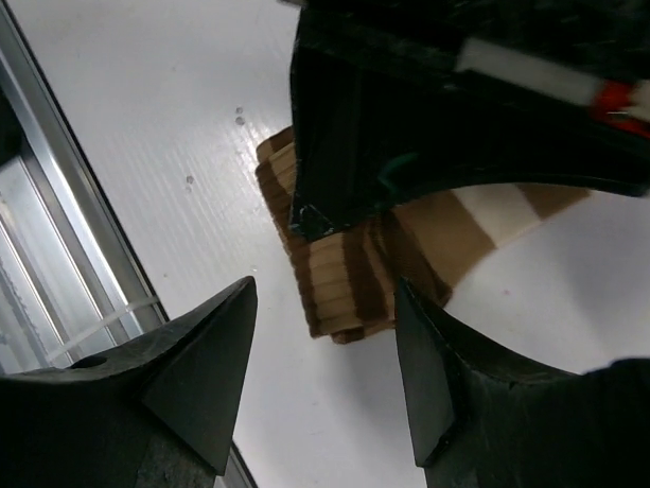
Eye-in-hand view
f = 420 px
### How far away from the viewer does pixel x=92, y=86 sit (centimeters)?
21.6

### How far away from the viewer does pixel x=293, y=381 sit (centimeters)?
20.9

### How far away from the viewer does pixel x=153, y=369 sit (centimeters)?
7.3

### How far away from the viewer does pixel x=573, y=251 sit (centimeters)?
17.9

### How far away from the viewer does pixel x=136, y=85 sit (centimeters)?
21.1

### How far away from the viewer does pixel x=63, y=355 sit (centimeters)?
23.0

